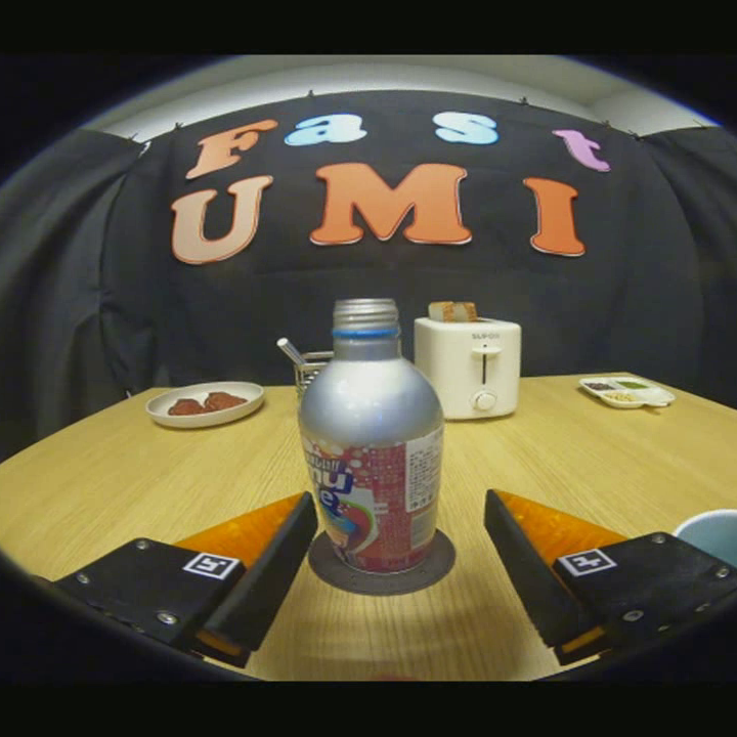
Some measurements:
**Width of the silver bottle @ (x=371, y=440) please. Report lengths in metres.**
about 0.066 m

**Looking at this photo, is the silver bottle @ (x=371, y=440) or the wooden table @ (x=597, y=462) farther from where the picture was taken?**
the wooden table

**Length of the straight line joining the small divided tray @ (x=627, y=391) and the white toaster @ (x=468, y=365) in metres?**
about 0.332 m

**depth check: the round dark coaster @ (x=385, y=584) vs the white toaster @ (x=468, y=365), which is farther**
the white toaster

